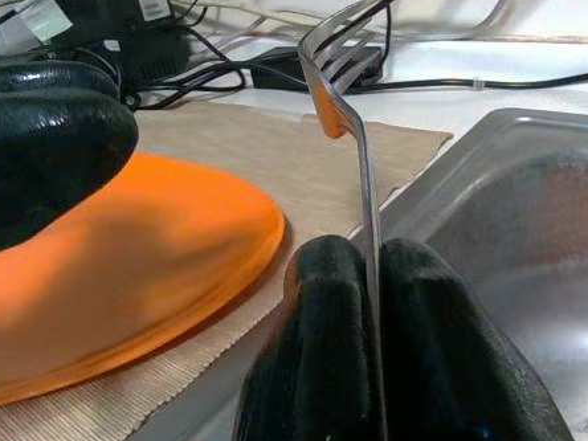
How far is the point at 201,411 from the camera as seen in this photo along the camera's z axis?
0.203m

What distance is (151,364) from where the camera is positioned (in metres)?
0.228

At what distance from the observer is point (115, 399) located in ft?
0.701

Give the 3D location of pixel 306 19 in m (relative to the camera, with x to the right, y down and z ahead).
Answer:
(0.014, -0.218, 0.570)

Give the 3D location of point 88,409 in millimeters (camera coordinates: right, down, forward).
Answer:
(-80, 73, 211)

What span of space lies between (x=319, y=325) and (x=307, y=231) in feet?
0.778

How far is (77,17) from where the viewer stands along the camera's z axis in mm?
631

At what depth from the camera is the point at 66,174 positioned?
0.110 metres

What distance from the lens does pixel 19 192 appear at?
106mm

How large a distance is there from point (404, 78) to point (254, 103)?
0.495 feet

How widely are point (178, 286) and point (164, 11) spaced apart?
0.497 meters

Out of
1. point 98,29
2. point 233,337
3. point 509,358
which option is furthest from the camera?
point 98,29

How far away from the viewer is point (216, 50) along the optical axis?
0.624m

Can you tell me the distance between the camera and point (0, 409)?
0.215 meters

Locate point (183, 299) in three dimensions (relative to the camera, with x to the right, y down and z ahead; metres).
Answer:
(-0.051, 0.037, 0.249)

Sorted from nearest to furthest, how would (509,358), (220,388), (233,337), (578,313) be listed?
(509,358) → (220,388) → (233,337) → (578,313)

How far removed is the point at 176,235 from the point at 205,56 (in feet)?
1.430

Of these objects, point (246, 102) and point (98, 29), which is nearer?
point (246, 102)

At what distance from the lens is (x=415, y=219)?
0.304m

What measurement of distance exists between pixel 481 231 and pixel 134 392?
22.9cm

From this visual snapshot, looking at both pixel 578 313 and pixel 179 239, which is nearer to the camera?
pixel 179 239

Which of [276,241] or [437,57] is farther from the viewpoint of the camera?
[437,57]

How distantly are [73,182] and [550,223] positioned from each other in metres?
0.333
